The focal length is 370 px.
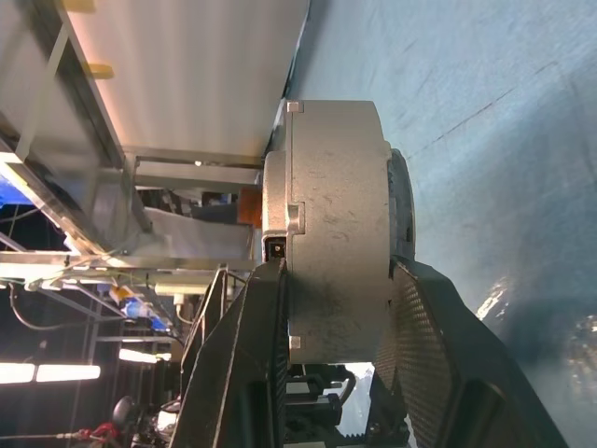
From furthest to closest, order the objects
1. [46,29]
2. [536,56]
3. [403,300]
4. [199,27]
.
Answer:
[199,27] → [46,29] → [536,56] → [403,300]

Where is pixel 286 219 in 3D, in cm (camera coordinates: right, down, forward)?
(-0.2, -0.1, 9.2)

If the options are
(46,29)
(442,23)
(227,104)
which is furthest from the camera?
(227,104)

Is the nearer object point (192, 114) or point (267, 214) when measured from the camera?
point (267, 214)

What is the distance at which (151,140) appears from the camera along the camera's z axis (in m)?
0.95

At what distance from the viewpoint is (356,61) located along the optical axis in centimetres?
40.4

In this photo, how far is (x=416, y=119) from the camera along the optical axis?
275 mm

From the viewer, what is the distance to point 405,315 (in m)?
0.08

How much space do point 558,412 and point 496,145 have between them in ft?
0.41

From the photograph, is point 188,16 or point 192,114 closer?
point 188,16

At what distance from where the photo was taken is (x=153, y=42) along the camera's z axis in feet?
2.36

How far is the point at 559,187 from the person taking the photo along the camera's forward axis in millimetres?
150

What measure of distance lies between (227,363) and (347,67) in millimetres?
434

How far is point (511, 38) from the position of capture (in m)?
0.19

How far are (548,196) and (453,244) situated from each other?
67 mm

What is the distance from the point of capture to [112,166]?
928mm

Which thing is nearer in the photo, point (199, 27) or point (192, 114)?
point (199, 27)

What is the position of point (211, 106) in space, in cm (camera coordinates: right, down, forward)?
(-19.5, -27.8, 86.3)

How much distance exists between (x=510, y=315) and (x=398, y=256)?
0.11 metres

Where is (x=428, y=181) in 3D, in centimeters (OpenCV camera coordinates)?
(9.2, -3.0, 25.2)

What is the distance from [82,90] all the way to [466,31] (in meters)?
0.75

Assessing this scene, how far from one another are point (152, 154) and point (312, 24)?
0.55 metres

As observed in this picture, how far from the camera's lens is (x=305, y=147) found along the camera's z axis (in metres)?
0.10
